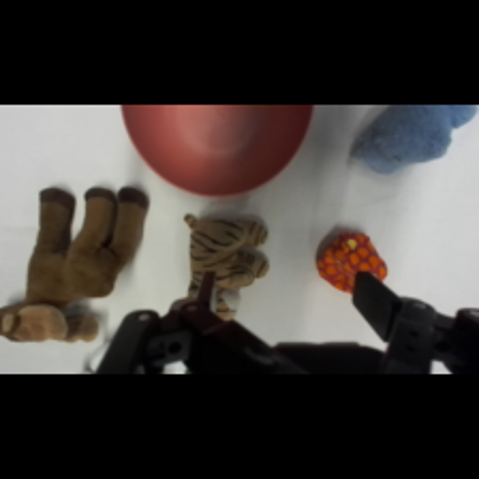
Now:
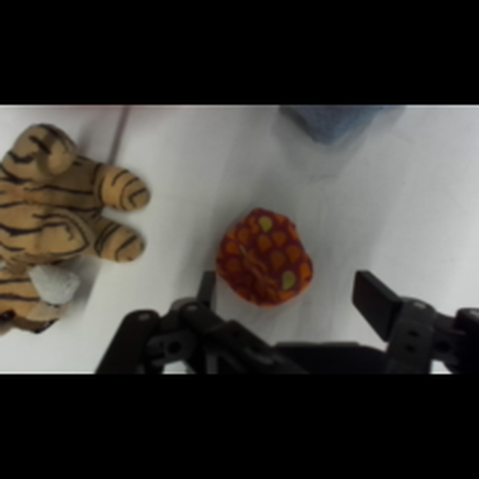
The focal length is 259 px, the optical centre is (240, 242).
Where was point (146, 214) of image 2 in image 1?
[266, 244]
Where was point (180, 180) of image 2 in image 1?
[285, 218]
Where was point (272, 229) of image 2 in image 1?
[357, 247]
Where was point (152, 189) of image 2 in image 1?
[268, 227]
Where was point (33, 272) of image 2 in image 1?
[222, 295]
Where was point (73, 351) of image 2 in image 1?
hidden
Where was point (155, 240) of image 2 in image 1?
[273, 259]
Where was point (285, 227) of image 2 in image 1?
[365, 244]
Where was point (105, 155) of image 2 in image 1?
[235, 211]
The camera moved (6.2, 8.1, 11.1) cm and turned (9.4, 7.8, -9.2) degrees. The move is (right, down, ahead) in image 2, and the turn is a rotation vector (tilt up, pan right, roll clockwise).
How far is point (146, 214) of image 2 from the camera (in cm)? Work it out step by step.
In image 1: (266, 244)
Lens distortion: small
Corrected for the turn = (266, 244) rotated by (-9.4, -7.8, 9.2) degrees = (227, 288)
Shift in x = 227 - 146 = 81 px
Pixels from centre = 227 - 240 = -13 px
Depth = (focal length * move right - pixels from centre * move ahead) / shift = (259 * 6.2 - (-13) * 11.1) / 81 = (1605.8 - (-144.3)) / 81 = 1750.1 / 81 = 21.6 cm
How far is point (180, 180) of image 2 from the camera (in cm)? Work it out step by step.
In image 1: (285, 218)
Lens distortion: small
Corrected for the turn = (285, 218) rotated by (-9.4, -7.8, 9.2) degrees = (249, 265)
Shift in y = 265 - 180 = 85 px
Pixels from centre = 265 - 242 = 23 px
Depth = (focal length * move down - pixels from centre * move ahead) / shift = (259 * 8.1 - 23 * 11.1) / 85 = (2097.9 - 255.3) / 85 = 1842.6 / 85 = 21.7 cm
